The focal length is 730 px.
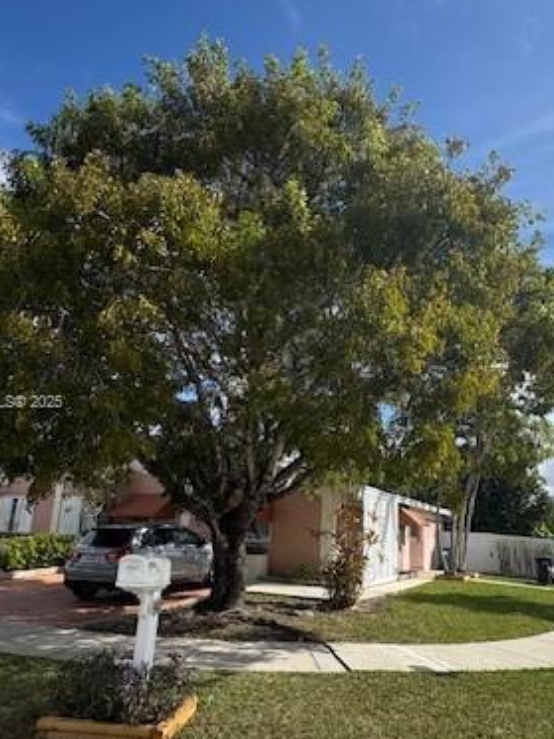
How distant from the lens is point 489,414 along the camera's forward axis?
870 inches

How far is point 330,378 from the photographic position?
905 cm

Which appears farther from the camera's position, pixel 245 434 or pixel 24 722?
pixel 245 434

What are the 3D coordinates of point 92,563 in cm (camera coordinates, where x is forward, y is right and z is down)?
(1472, -369, 389)

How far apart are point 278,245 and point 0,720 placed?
19.1ft

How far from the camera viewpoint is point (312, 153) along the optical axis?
11.4 m

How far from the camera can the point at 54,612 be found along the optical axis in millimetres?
13097

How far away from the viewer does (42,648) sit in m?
9.55

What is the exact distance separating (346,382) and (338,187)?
376cm

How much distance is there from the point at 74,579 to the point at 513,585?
53.0 ft

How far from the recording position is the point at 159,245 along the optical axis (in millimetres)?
7912

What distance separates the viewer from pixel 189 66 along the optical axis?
12.3 metres

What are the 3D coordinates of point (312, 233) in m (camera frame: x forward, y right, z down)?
(9.34, 0.46, -1.72)

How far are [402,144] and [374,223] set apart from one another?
8.35ft

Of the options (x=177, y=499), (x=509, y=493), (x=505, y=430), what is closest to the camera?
(x=177, y=499)

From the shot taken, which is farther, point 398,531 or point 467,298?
point 398,531

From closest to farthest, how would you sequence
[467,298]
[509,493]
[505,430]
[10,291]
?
[10,291], [467,298], [505,430], [509,493]

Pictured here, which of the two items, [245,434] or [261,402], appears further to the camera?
[245,434]

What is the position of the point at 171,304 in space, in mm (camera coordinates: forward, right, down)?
(8612, -1211, -744)

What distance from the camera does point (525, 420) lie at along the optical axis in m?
25.2

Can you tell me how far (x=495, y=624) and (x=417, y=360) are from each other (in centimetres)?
761

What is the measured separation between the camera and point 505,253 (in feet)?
38.5

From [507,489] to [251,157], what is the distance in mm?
33667
